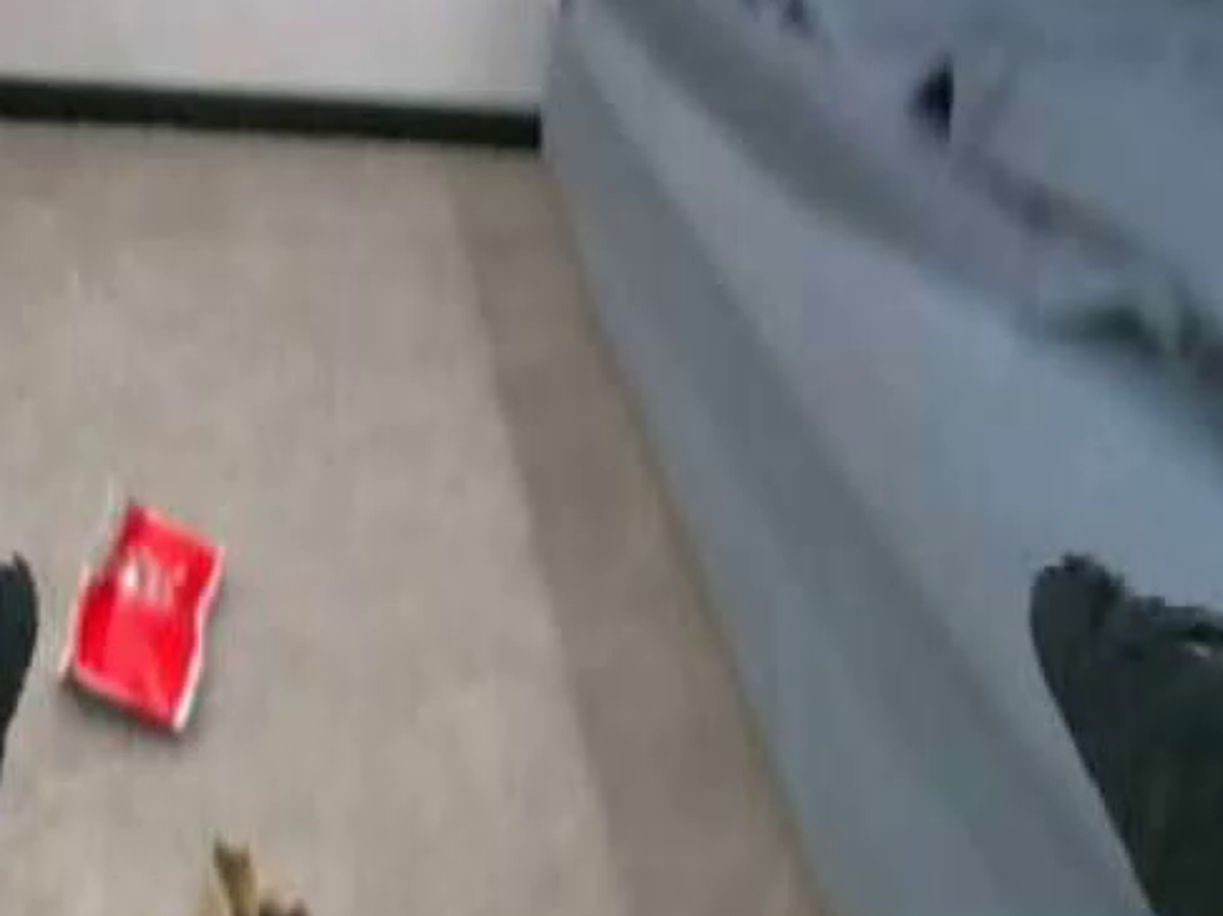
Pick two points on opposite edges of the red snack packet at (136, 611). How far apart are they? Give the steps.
Physical span ≈ 8.5 cm
Edges: (79, 595), (205, 631)
Span in pixels = √((205 − 79)² + (631 − 595)²) = 131 px
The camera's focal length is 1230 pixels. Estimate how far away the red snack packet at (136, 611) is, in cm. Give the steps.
Distance from the camera = focal length × physical span ÷ span in pixels = 1230 × 8.5 ÷ 131 = 79.8 cm
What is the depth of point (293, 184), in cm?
154.7
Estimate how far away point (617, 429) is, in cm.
110.7
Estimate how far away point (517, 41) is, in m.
1.69
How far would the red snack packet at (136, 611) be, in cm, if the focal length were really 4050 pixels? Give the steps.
Distance from the camera = focal length × physical span ÷ span in pixels = 4050 × 8.5 ÷ 131 = 262.8 cm
